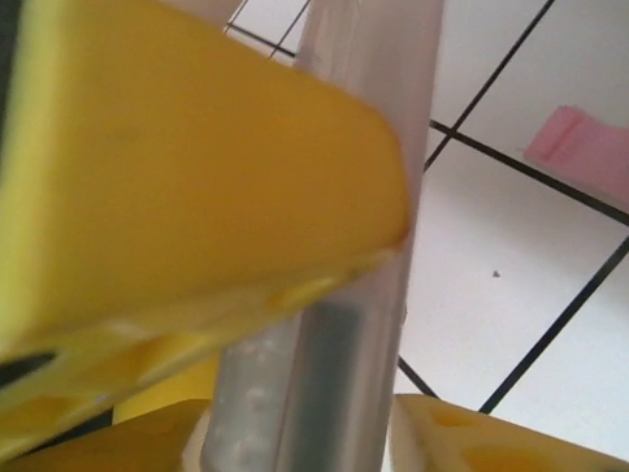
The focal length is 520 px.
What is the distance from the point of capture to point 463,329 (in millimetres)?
218

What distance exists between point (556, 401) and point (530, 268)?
5.1 cm

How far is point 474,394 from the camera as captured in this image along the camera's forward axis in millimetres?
204

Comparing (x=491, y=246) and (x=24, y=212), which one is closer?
(x=24, y=212)

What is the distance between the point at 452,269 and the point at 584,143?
74 mm

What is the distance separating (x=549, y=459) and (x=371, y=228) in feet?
0.133

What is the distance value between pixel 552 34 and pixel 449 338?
0.489ft

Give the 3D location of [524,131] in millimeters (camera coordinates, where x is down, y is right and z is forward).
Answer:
(-47, 94, 233)

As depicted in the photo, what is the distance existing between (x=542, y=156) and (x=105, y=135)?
0.218 m

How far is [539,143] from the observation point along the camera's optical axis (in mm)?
225

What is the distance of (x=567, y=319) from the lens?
193 millimetres

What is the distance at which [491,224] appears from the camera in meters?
0.227

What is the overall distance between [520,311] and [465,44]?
5.85 inches

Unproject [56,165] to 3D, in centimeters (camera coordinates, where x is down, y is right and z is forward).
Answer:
(-0.5, -1.9, 3.7)

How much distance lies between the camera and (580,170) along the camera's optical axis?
0.688 feet

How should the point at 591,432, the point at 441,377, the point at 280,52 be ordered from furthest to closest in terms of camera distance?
the point at 280,52 → the point at 441,377 → the point at 591,432

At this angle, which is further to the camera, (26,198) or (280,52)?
(280,52)

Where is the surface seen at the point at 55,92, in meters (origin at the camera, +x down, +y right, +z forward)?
(-0.011, -0.020, 0.038)

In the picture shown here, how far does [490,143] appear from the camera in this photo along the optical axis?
0.243 meters

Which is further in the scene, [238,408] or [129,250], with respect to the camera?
[238,408]

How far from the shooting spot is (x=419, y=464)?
74 millimetres

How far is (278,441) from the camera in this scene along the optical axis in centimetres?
7.4

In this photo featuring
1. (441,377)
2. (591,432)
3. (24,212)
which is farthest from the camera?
(441,377)
